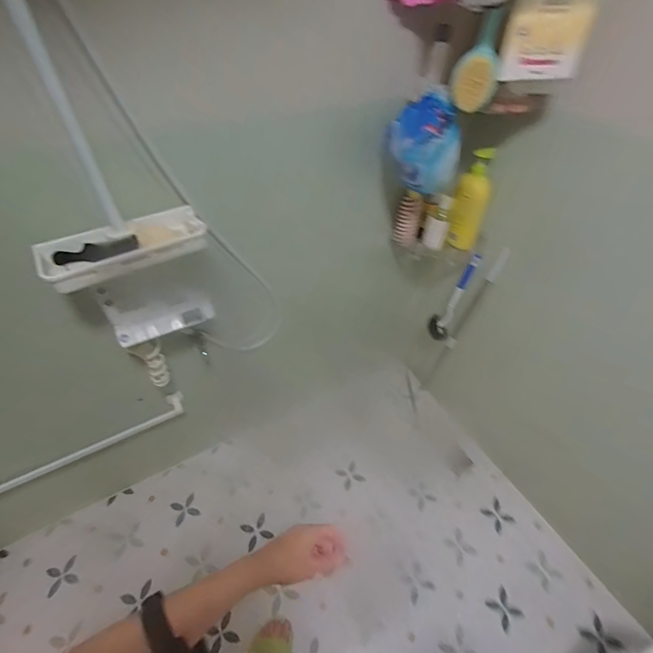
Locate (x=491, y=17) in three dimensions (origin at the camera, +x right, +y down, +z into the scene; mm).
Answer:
(300, -564, 636)

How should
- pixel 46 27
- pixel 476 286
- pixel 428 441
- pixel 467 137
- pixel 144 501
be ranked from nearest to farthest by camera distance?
1. pixel 46 27
2. pixel 467 137
3. pixel 476 286
4. pixel 144 501
5. pixel 428 441

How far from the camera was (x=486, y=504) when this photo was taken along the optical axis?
4.295 feet

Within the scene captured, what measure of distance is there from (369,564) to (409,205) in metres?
1.153

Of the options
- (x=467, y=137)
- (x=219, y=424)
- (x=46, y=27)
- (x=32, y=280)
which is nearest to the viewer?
(x=46, y=27)

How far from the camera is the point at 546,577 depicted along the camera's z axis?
1156 mm

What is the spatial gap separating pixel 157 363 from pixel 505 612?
50.20 inches

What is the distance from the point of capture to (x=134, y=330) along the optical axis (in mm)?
766

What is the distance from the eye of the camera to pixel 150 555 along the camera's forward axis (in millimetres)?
1173

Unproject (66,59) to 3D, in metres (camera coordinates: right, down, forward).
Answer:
(-0.356, -0.365, 0.477)

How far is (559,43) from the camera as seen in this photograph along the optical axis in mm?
643

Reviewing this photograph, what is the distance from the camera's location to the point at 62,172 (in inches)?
23.29

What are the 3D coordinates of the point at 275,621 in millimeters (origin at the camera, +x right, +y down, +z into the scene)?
(-154, 891, 1055)

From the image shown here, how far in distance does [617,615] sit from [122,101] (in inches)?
72.62

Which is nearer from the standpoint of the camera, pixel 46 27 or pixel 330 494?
pixel 46 27

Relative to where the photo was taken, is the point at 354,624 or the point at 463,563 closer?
the point at 354,624

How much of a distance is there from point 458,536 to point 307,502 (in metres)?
0.555

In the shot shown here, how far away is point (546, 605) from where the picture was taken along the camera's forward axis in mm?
1111

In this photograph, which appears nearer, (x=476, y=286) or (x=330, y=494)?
(x=476, y=286)

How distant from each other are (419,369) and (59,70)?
144.5cm

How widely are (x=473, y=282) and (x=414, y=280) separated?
0.238m

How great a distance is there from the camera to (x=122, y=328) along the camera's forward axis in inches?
29.87

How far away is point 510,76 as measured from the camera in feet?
2.260
